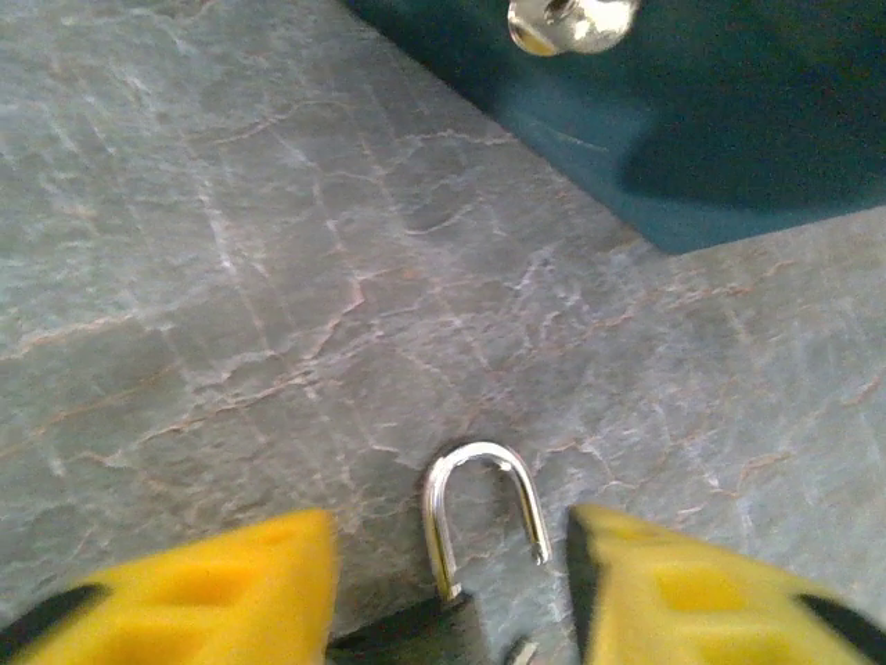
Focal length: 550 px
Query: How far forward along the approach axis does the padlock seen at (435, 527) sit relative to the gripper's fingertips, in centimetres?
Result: 1.6 cm
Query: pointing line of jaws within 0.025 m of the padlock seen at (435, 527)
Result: yes
